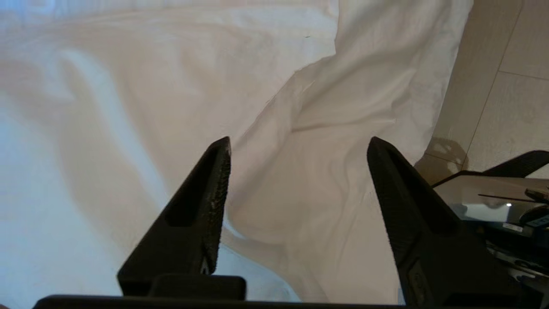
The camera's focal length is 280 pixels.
From the camera's viewpoint, the farther of pixel 183,283 and the duvet at 325,107 is the duvet at 325,107.
From the camera's viewpoint, the farther of pixel 468,271 and pixel 518,118 is pixel 518,118.
From the camera's viewpoint, the farther of pixel 250,142 and pixel 320,220 is pixel 320,220.
From the camera's viewpoint, the farther of pixel 427,95 and pixel 49,250 is pixel 427,95.
The distance of pixel 250,142 from the duvet at 325,107 is about 14.3 centimeters.
